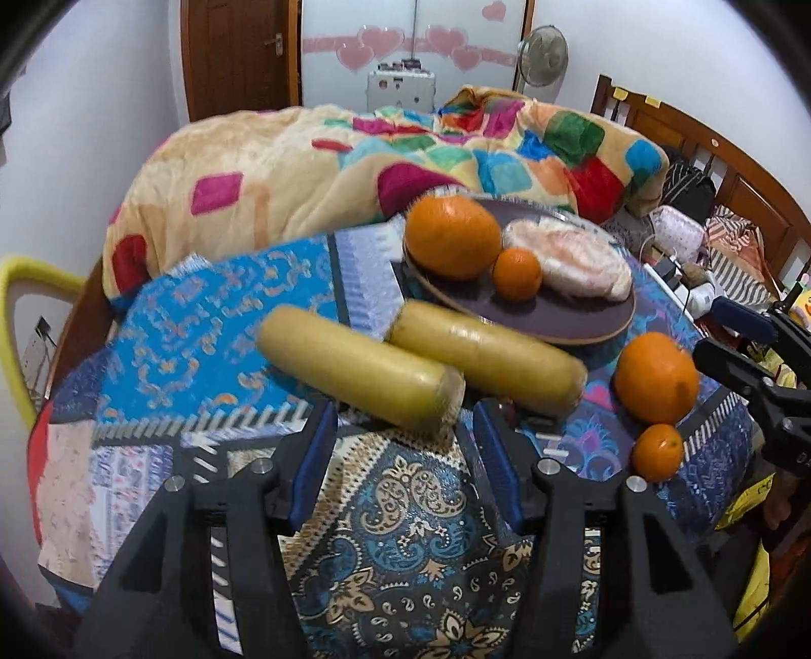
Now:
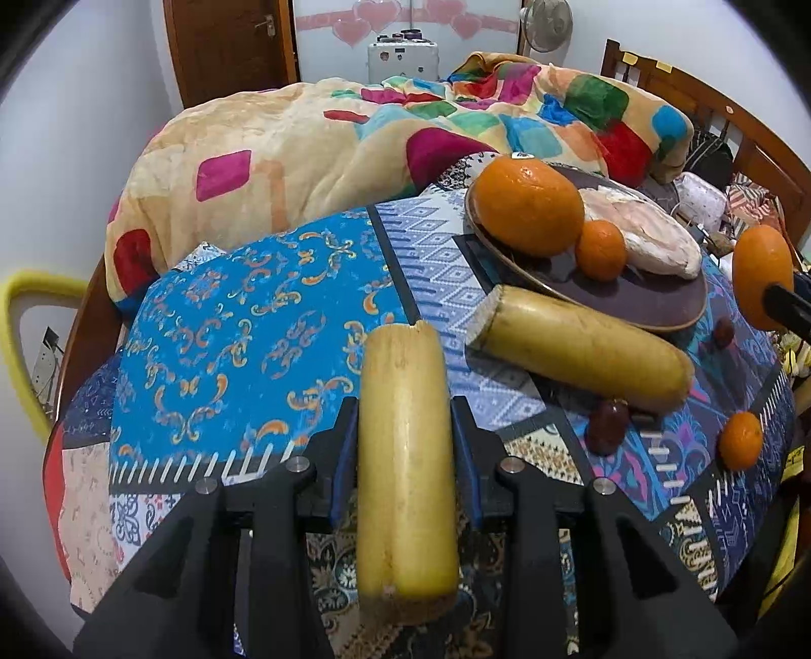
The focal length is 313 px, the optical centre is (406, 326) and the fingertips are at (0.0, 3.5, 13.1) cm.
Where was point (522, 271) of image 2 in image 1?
[433, 289]
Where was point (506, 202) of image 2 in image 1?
[424, 233]
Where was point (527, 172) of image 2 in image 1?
[446, 208]
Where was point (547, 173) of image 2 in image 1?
[465, 208]
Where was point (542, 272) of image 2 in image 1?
[462, 292]
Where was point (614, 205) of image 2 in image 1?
[549, 236]
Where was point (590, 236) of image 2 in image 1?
[504, 262]
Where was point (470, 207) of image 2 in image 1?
[407, 237]
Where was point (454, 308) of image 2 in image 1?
[379, 319]
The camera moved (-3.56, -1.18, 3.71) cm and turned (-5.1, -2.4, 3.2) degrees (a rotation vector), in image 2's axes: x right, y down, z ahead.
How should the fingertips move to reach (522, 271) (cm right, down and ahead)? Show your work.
Same point in image 1: (433, 289)
Lens distortion: too large to triangulate
Depth by eye ≈ 14.8 cm
Right of the camera ≈ 5.8 cm
Down from the camera ≈ -2.8 cm
Offset = (right, down, depth) − fingertips = (5.8, -2.8, 14.8) − (0.0, 3.5, 13.1) = (5.8, -6.3, 1.7) cm
Between the fingers? no
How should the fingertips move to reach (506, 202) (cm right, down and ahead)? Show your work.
Same point in image 1: (424, 233)
Lens distortion: too large to triangulate
Depth by eye ≈ 14.4 cm
Right of the camera ≈ 5.1 cm
Down from the camera ≈ -6.3 cm
Offset = (right, down, depth) − fingertips = (5.1, -6.3, 14.4) − (0.0, 3.5, 13.1) = (5.1, -9.8, 1.3) cm
Between the fingers? no
